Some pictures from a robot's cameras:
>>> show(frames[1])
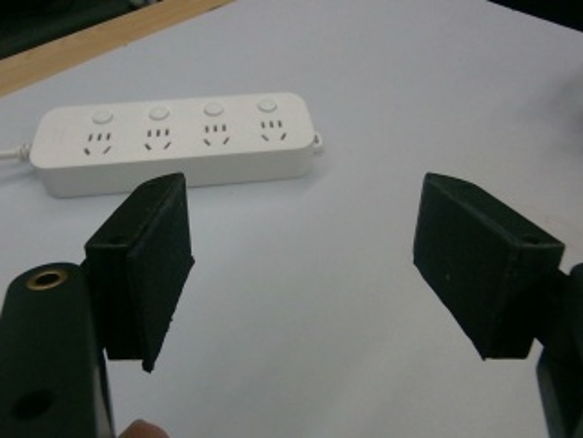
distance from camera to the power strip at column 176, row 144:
28.1 centimeters.
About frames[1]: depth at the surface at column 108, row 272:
7.4 centimeters.
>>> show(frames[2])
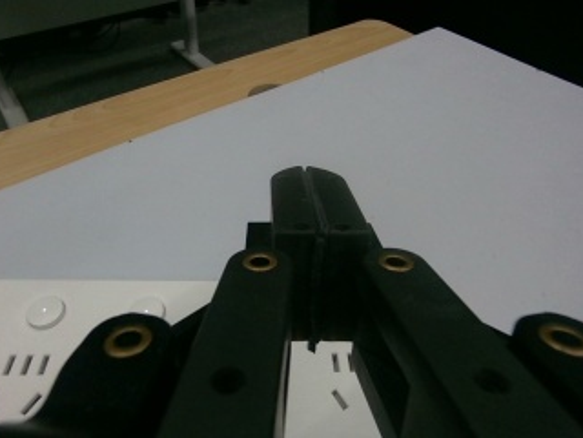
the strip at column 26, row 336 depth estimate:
15.4 centimeters.
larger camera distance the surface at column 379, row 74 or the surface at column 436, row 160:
The surface at column 379, row 74.
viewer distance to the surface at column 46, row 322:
15.7 centimeters.
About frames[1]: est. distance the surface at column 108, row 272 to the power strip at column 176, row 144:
22.2 centimeters.
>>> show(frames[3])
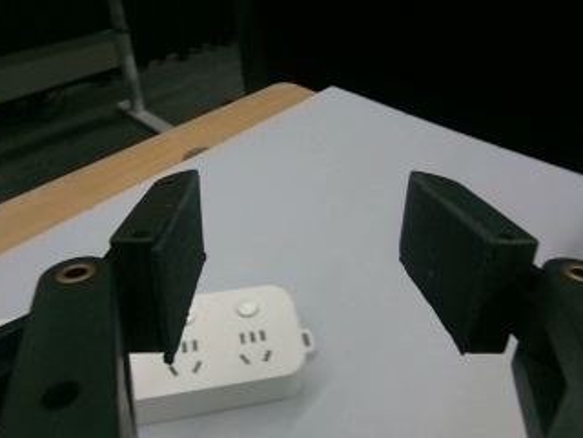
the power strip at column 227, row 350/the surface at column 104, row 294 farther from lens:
The power strip at column 227, row 350.
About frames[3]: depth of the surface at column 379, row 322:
30.0 centimeters.
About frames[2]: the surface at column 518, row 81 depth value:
41.2 centimeters.
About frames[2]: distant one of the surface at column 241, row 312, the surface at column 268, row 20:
The surface at column 268, row 20.
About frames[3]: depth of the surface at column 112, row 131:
184.4 centimeters.
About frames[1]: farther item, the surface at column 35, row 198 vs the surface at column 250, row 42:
The surface at column 250, row 42.
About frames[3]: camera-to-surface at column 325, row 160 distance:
46.1 centimeters.
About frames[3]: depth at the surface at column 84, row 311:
6.2 centimeters.
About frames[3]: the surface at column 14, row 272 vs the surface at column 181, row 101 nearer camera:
The surface at column 14, row 272.
